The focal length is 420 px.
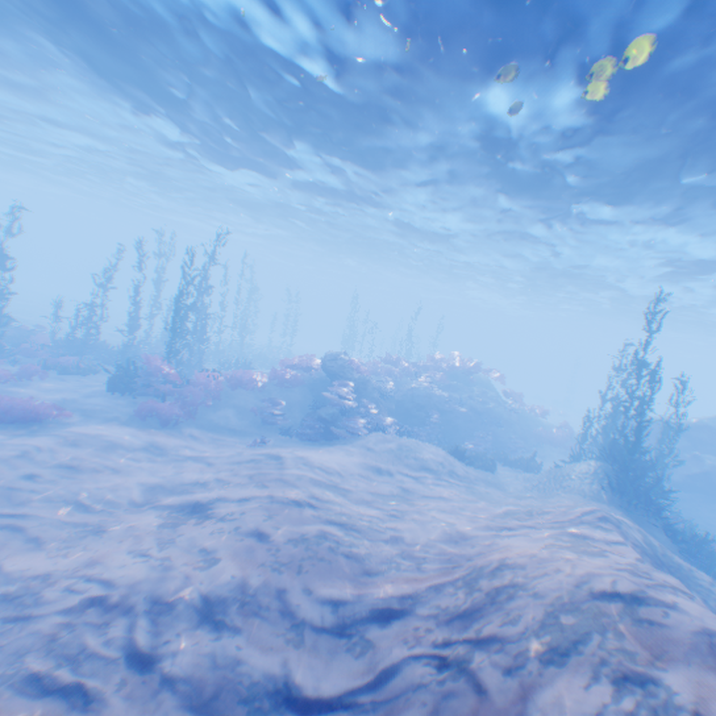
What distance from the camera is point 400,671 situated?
17.1 ft

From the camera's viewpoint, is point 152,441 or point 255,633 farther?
point 152,441

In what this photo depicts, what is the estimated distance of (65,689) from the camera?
5141 mm

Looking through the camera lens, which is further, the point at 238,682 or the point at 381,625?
the point at 381,625

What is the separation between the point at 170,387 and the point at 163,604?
42.1 feet

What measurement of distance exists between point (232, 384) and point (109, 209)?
2219 inches

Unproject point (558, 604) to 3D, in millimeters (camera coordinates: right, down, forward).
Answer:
(2411, 2941, 4945)

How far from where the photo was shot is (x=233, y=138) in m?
20.7

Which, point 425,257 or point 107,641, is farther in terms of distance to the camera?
point 425,257

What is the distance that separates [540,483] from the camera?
1577 cm

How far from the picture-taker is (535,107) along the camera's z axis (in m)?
11.8

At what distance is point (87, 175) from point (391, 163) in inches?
1347

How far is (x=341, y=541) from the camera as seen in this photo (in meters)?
8.25

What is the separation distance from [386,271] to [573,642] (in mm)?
55701

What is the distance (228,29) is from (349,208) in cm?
1691

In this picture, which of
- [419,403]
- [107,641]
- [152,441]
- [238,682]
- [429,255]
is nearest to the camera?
[238,682]

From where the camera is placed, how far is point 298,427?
19221 millimetres

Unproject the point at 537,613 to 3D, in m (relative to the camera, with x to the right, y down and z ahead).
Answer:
(2.17, 3.06, 4.97)

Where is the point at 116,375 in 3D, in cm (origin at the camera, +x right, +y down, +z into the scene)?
(-989, 71, 1807)

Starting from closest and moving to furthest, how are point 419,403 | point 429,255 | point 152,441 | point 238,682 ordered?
point 238,682, point 152,441, point 419,403, point 429,255

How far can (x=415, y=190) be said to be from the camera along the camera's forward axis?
2156cm

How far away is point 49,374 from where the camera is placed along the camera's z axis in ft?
62.7

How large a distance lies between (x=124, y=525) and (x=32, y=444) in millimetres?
5505
